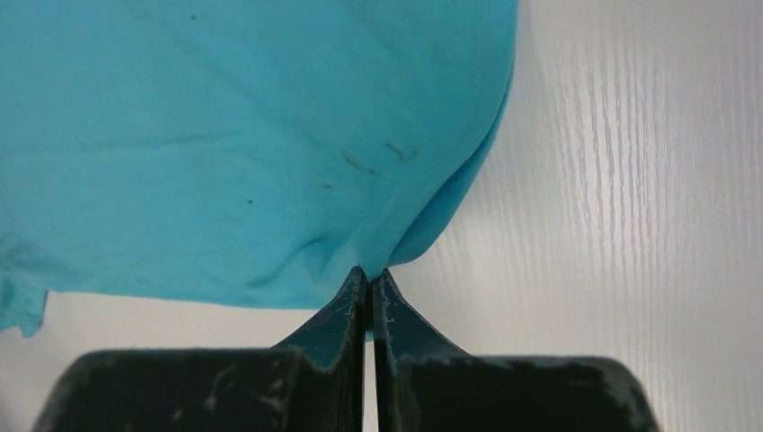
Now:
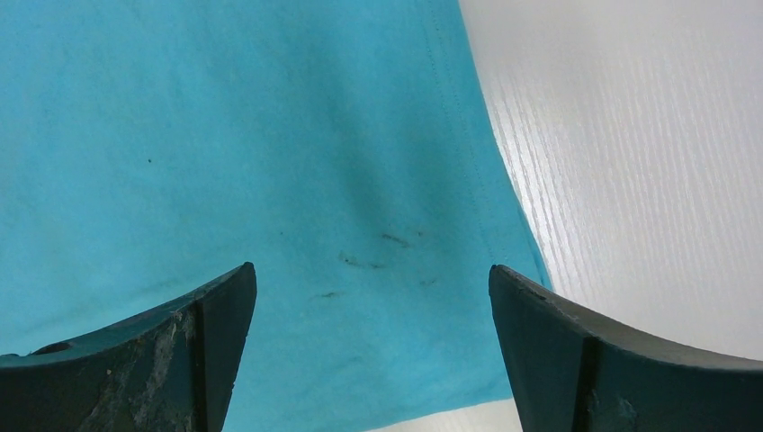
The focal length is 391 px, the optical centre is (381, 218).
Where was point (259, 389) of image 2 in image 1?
hidden
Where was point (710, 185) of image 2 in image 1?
[731, 281]
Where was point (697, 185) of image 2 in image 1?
[716, 279]
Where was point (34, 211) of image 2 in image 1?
[137, 187]
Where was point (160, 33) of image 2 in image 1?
[232, 60]
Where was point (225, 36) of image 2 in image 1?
[283, 69]
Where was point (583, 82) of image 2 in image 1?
[612, 159]
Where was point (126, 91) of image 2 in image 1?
[204, 104]
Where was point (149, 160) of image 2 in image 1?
[219, 163]
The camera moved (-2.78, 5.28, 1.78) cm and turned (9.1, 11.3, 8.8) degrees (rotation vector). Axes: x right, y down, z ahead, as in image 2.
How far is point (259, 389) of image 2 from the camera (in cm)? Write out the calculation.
In image 1: hidden, so can't triangulate
Depth by eye ~ 22.5 cm
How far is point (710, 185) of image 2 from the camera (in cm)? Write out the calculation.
In image 1: (731, 281)
Lens distortion: small
Corrected for the turn = (731, 281) rotated by (-9.1, -11.3, -8.8) degrees = (627, 290)
Disparity in y = 290 - 185 = 105 px
Pixels from centre = 290 - 218 = 72 px
Depth = (focal length * move down - pixels from centre * move ahead) / disparity = (391 * 5.28 - 72 * 1.78) / 105 = (2064.48 - 128.16) / 105 = 1936.32 / 105 = 18.4 cm
